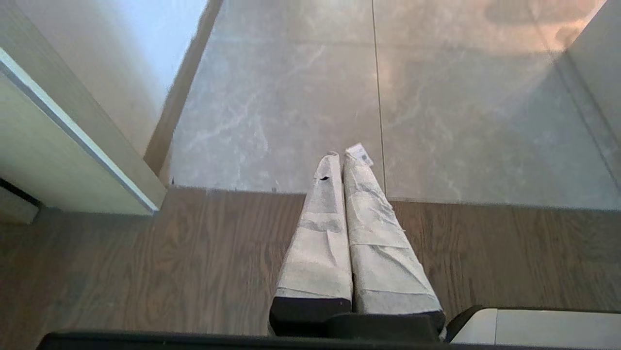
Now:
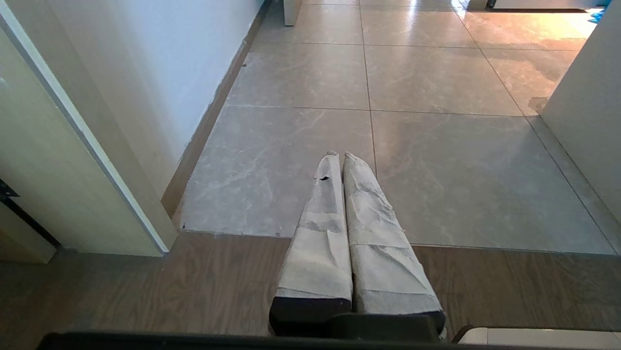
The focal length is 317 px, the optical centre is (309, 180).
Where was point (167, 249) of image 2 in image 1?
[156, 207]
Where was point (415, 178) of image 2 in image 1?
[423, 126]
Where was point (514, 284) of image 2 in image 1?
[519, 242]
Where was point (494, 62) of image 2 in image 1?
out of view
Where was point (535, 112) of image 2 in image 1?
[562, 46]
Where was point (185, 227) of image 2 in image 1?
[174, 183]
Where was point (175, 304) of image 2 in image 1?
[169, 265]
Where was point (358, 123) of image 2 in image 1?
[362, 61]
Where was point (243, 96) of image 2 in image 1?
[231, 27]
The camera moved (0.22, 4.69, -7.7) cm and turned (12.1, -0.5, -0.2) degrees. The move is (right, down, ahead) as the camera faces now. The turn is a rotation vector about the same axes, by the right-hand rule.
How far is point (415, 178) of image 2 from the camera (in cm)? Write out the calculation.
In image 1: (423, 126)
Lens distortion: small
With the camera's turn undone = (423, 126) rotated by (-12.1, 0.5, 0.2) degrees = (425, 194)
Shift in y = 194 - 178 = 16 px
Pixels from centre = 194 - 180 = 14 px
Depth = (focal length · move down - pixels from centre · move ahead) / shift = (317 · 4.69 - 14 · (-7.7)) / 16 = (1486.73 - (-107.8)) / 16 = 1594.53 / 16 = 99.7 cm
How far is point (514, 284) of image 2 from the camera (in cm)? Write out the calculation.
In image 1: (519, 242)
Lens distortion: small
With the camera's turn undone = (519, 242) rotated by (-12.1, 0.5, 0.2) degrees = (537, 317)
Shift in y = 317 - 284 = 33 px
Pixels from centre = 317 - 180 = 137 px
Depth = (focal length · move down - pixels from centre · move ahead) / shift = (317 · 4.69 - 137 · (-7.7)) / 33 = (1486.73 - (-1054.9)) / 33 = 2541.63 / 33 = 77.0 cm
